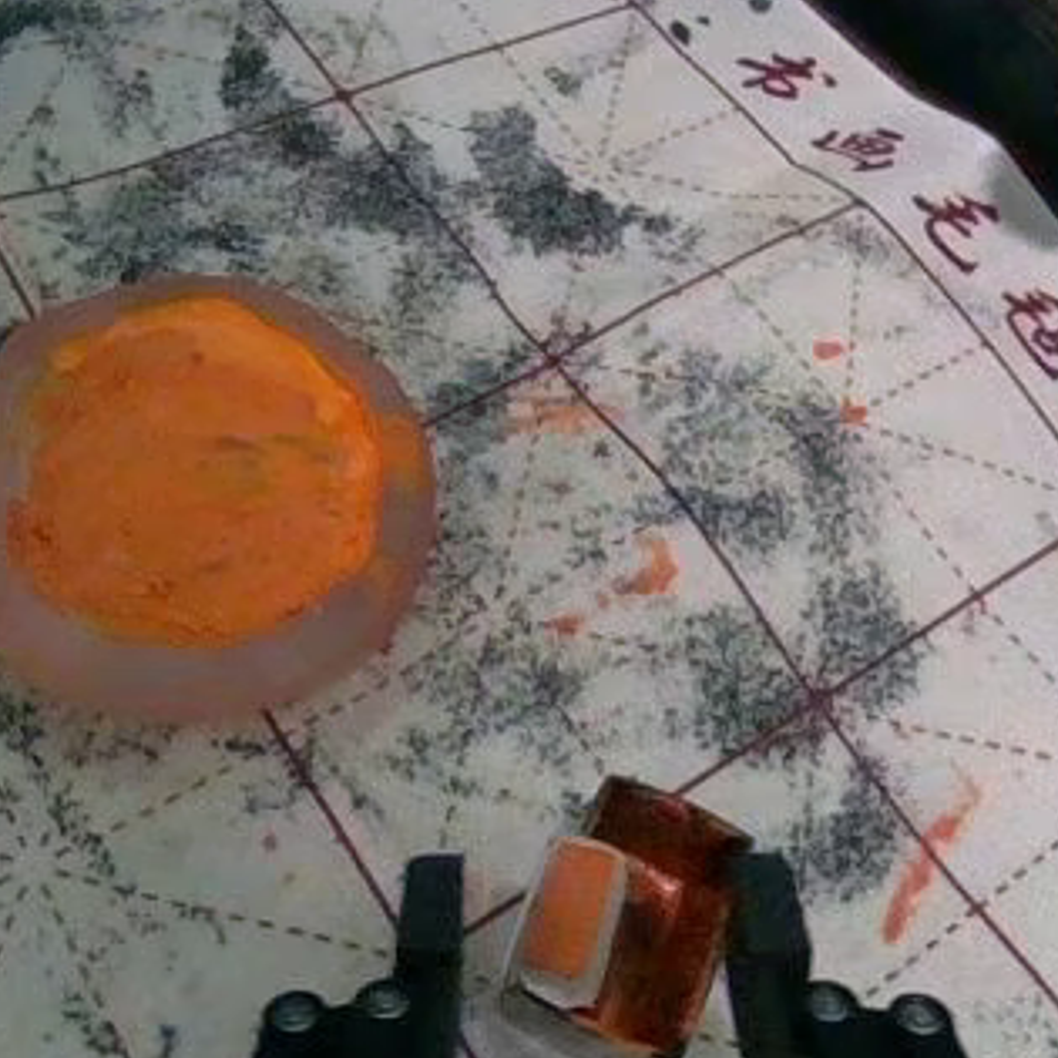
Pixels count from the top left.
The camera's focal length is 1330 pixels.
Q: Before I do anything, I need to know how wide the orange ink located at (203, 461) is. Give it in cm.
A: roughly 6.9 centimeters
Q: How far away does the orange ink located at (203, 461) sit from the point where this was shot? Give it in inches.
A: roughly 10.5 inches
